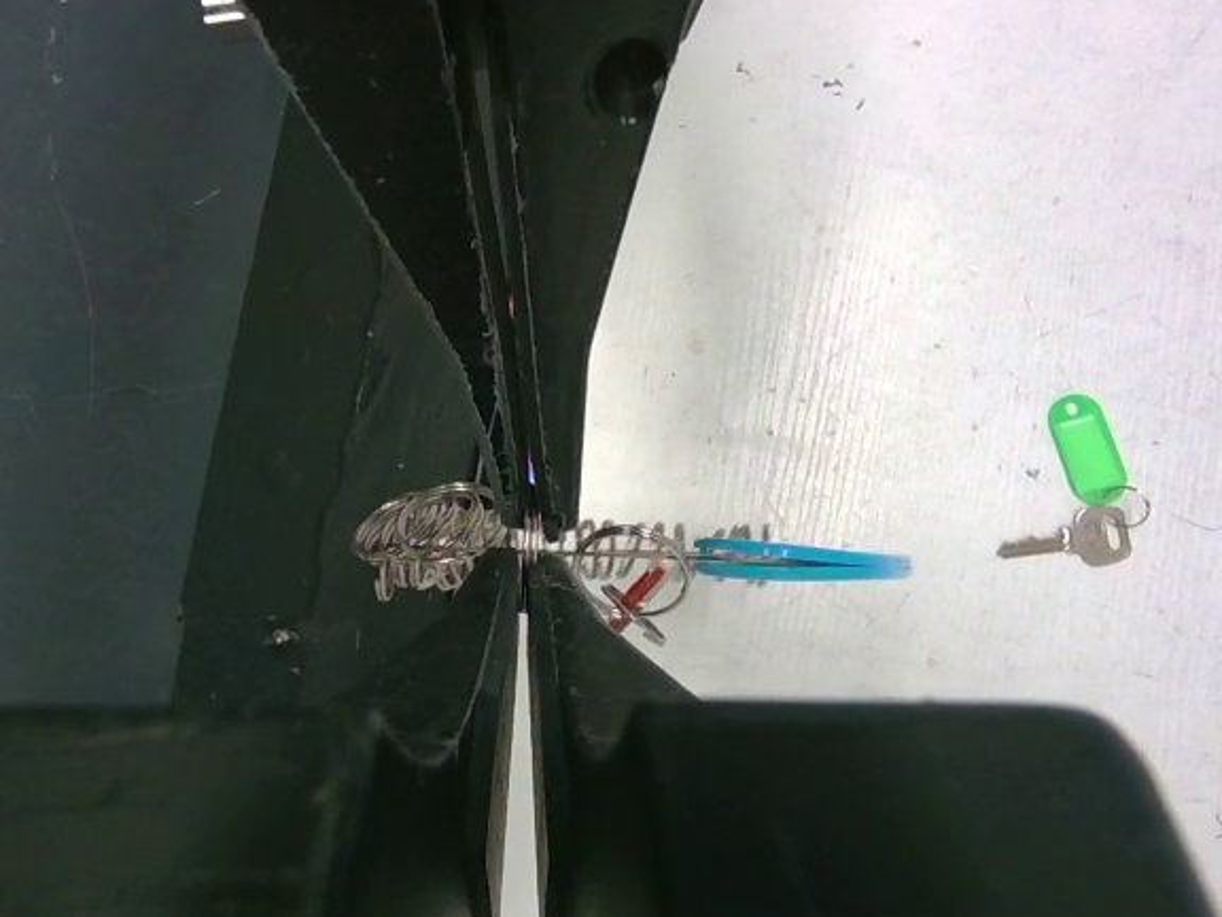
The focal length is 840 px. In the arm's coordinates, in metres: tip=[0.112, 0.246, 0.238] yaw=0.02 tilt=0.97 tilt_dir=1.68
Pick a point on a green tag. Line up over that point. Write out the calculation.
Green tag: pixel (1085, 451)
Where the gripper would land: (599, 558)
Error right in the picture ≈ 0.212 m
Error up in the picture ≈ 0.046 m
Picture right, in the arm's axes = (cos(yaw), sin(yaw)) = (cos(0.02), sin(0.02)) = (1.000, 0.020)
Picture up, in the arm's axes = (-sin(yaw), cos(yaw)) = (-0.020, 1.000)
Move = error right × picture right + error up × picture up = 0.212 × (1.000, 0.020) + 0.046 × (-0.020, 1.000) = (0.211, 0.050) m
New position = tip + move = (0.112, 0.246) + (0.211, 0.050) = (0.323, 0.296) m
Distance to move = √(0.211² + 0.050²) = 0.217 m
Lined up before the move (within 0.02 m)? 0.217 ≥ 0.02, so no
